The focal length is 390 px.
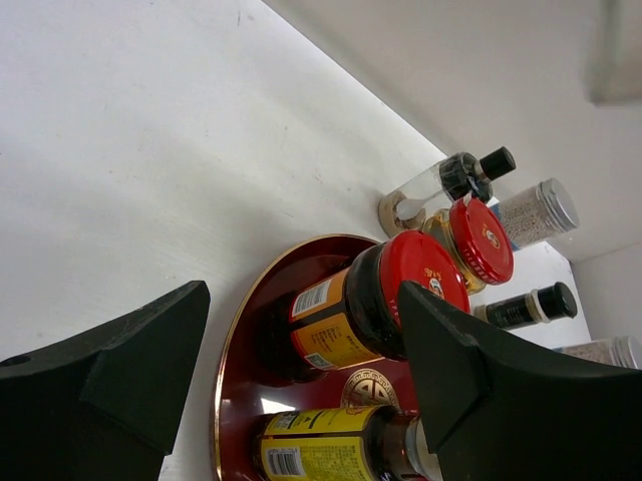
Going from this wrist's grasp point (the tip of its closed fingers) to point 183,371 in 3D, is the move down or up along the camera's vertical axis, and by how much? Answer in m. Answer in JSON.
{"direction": "down", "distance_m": 0.023}

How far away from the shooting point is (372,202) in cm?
44.5

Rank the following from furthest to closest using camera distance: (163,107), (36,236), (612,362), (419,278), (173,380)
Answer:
1. (612,362)
2. (163,107)
3. (36,236)
4. (419,278)
5. (173,380)

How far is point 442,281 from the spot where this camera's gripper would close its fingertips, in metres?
0.10

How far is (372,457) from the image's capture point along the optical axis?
0.18 m

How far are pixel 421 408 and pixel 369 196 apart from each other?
347 millimetres

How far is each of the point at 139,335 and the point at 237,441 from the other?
0.18 m

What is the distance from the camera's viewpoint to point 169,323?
11.1 cm

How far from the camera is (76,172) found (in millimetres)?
249

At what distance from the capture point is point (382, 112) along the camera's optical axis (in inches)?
21.43

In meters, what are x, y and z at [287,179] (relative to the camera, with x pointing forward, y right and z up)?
(0.370, -0.025, 0.063)

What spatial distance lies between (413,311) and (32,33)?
0.31 metres

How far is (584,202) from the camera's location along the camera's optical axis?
0.71 m

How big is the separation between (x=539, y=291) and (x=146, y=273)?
41.6cm

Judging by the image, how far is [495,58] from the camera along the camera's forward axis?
0.52m

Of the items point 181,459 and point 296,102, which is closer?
point 181,459

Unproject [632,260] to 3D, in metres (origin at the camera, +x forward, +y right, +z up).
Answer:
(0.799, 0.659, -0.029)

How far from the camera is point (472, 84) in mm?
551

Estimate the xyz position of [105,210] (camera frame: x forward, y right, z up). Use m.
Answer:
(0.252, -0.135, 0.023)

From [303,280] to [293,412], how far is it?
11.1 cm

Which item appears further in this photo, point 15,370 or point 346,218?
point 346,218

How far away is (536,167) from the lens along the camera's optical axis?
660mm

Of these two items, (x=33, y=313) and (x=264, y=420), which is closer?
(x=33, y=313)

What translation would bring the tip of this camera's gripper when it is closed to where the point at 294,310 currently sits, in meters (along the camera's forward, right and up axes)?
(0.101, -0.008, -0.024)

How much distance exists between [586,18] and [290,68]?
358mm

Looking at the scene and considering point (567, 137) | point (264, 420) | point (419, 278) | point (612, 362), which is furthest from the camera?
point (567, 137)

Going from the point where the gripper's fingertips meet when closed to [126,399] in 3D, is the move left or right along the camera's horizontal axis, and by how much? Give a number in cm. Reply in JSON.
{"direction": "left", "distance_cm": 3.7}
